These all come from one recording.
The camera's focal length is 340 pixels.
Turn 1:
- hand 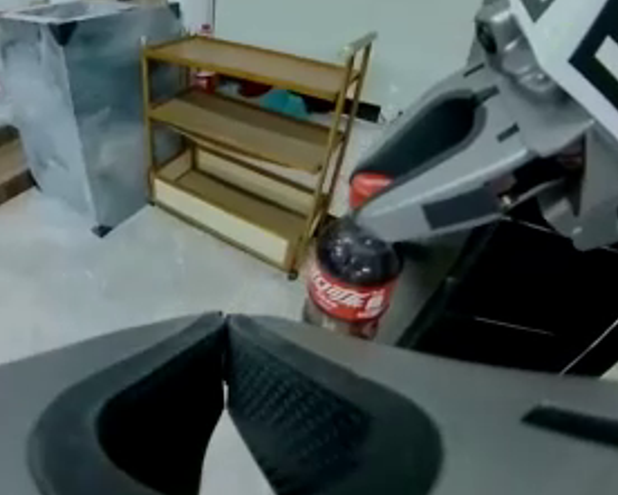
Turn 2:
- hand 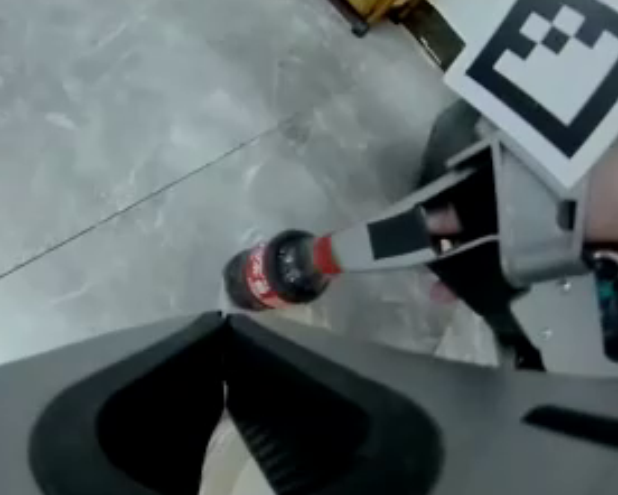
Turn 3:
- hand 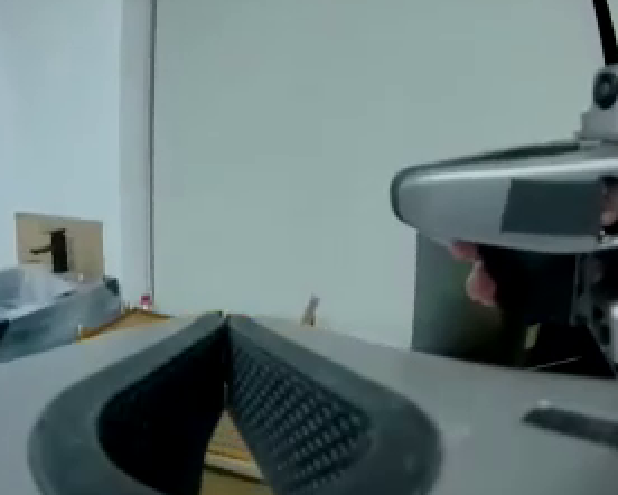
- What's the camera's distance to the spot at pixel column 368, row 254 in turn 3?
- ~121.8 cm
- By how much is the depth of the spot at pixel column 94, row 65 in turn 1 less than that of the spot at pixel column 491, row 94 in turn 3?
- 26.8 cm
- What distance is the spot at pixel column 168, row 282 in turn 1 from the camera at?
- ~113.2 cm
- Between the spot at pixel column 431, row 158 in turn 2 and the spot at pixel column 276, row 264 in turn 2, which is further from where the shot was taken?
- the spot at pixel column 431, row 158 in turn 2
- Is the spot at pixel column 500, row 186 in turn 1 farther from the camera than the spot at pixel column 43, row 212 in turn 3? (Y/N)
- N
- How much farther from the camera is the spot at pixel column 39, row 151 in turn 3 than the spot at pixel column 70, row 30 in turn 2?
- 87.1 cm
